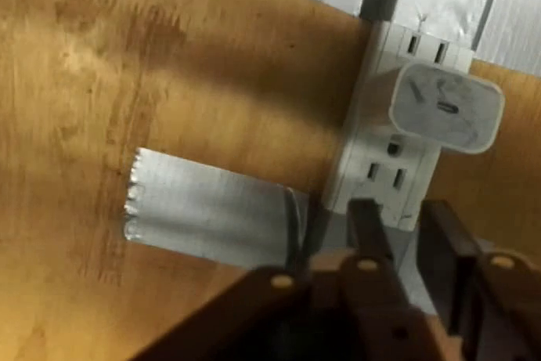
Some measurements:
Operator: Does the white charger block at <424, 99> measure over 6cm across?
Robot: No.
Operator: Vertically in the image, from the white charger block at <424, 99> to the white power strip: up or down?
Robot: Down.
